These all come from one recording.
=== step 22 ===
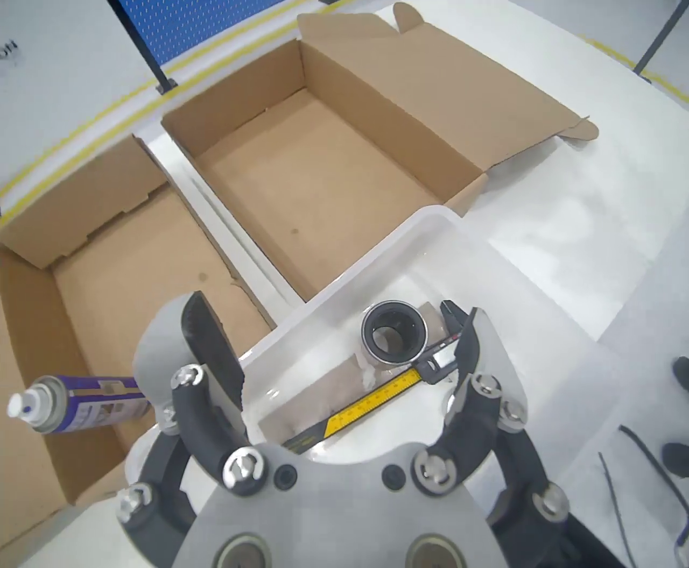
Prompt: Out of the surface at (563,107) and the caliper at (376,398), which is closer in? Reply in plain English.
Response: Pretty sure it's the caliper at (376,398).

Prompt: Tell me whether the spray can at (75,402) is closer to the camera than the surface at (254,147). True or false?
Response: True.

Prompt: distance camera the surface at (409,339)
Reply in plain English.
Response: 8.2 in from the camera.

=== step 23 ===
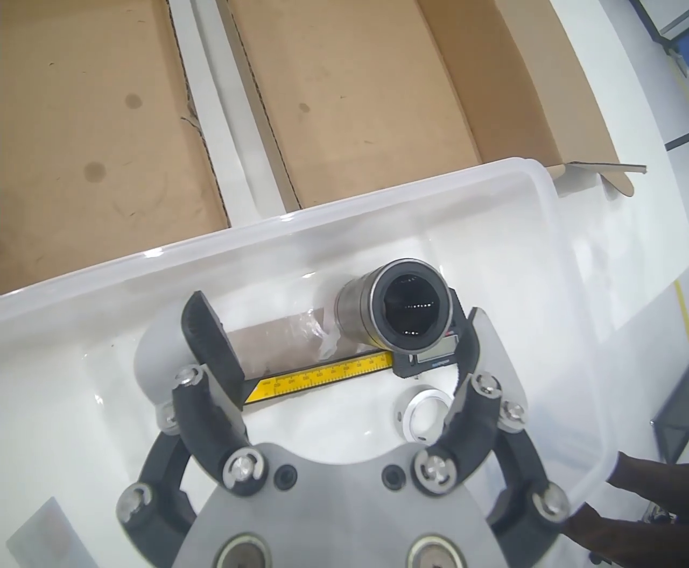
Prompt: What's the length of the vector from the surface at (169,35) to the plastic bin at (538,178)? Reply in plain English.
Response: Estimated: 10.8 in.

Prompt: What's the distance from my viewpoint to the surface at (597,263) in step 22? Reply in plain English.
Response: Looks like 10.9 in.

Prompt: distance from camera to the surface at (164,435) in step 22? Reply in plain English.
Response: Approximately 3.2 in.

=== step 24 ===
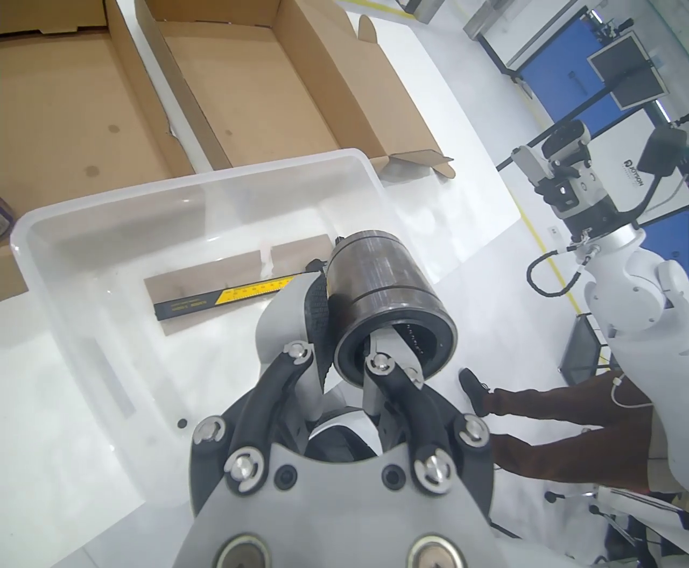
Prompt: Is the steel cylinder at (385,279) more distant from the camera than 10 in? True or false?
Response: False.

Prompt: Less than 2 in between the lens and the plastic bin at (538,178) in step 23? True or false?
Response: False.

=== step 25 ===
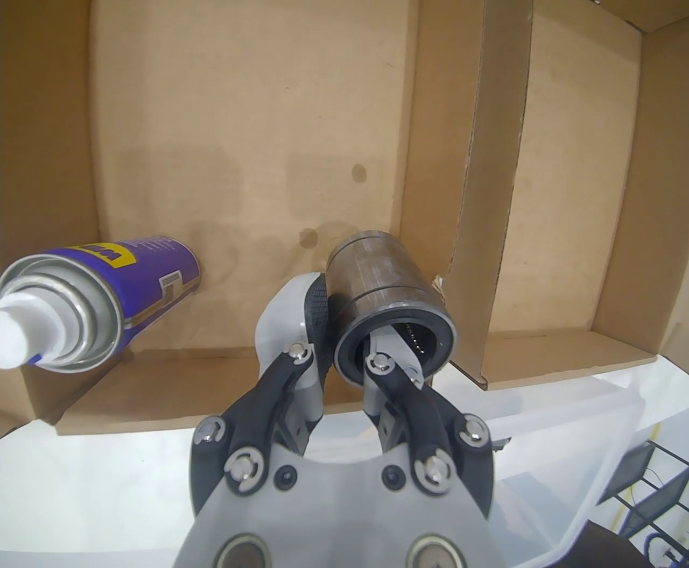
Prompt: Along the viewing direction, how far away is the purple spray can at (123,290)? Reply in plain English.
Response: About 3.6 in.

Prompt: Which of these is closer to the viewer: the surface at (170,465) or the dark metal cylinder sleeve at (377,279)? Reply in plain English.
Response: The dark metal cylinder sleeve at (377,279), it seems.

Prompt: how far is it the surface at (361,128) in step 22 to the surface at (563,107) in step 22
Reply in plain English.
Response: Close to 11.8 in.

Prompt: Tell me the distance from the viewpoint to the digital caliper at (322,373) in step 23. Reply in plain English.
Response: 7.3 in from the camera.

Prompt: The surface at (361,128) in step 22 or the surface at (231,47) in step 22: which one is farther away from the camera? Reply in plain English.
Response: The farther one is the surface at (231,47) in step 22.

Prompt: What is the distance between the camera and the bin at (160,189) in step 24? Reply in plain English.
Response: I'd estimate 7.0 in.

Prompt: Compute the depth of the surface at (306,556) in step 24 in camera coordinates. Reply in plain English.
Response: Approximately 1.8 in.

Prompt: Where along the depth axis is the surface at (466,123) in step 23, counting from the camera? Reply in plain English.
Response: Roughly 9.7 in from the viewpoint.

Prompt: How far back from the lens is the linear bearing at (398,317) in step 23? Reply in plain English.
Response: It's roughly 5.7 in from the lens.

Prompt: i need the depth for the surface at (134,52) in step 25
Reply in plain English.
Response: Depth: 5.3 in.

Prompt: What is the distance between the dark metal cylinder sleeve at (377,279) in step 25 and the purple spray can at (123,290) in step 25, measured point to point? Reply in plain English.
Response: Roughly 3.9 in.

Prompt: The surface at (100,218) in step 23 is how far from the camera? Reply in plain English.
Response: It's about 6.2 in away.

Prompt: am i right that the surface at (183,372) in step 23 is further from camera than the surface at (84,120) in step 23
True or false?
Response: False.

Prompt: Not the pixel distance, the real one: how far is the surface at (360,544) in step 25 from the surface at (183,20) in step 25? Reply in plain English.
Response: About 9.8 in, straight-line.

